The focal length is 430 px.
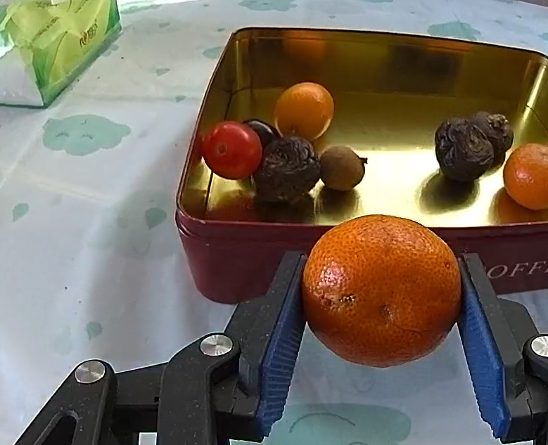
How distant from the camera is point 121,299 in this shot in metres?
0.191

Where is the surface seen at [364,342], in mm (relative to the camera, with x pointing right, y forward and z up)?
(21, 101, -29)

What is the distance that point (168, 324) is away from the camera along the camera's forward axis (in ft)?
0.604

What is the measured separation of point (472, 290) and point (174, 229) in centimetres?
15.8

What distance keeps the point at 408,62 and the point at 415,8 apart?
0.692 feet

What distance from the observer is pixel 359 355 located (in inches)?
4.12

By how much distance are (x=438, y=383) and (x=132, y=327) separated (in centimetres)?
13.0

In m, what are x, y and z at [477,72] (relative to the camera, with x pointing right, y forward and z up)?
(0.148, 0.279, 0.110)

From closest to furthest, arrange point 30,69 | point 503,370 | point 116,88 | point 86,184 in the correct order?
point 503,370
point 86,184
point 30,69
point 116,88

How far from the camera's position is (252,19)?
40.0 centimetres

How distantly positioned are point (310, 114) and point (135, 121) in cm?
12.3

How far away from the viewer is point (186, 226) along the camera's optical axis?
161 mm

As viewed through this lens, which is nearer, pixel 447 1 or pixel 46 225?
pixel 46 225

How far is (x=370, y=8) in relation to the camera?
427 millimetres

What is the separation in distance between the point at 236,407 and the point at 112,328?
124mm

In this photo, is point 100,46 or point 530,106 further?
point 100,46

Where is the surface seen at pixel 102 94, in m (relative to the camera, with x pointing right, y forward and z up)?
(-0.137, 0.307, 0.091)

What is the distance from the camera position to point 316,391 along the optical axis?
0.532 feet

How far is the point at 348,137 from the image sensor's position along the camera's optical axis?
26.8 centimetres

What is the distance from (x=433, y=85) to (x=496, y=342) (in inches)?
10.25

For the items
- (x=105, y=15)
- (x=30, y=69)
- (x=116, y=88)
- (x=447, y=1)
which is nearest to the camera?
(x=30, y=69)

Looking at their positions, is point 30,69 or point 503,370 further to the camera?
point 30,69

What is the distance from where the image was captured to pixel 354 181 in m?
0.224
